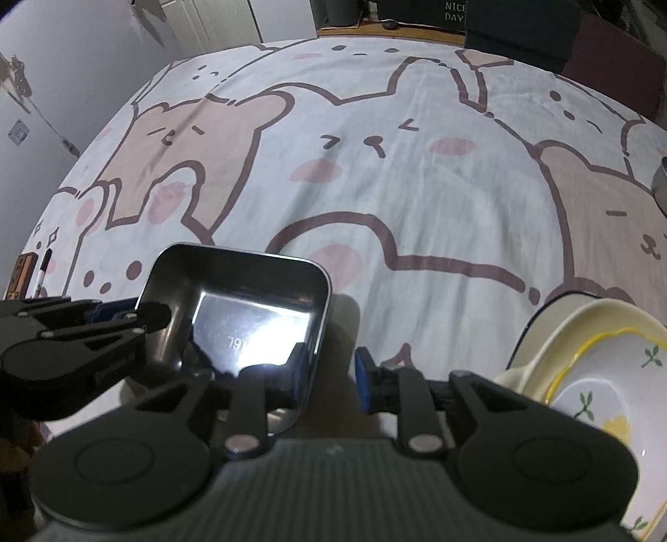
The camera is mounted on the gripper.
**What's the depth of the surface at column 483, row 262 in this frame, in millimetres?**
221

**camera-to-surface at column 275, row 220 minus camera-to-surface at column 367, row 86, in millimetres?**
-75

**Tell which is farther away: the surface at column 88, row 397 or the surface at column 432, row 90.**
surface at column 432, row 90

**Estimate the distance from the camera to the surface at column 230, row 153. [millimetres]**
318

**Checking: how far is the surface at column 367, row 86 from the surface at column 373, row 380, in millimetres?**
375

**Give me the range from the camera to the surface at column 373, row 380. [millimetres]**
98

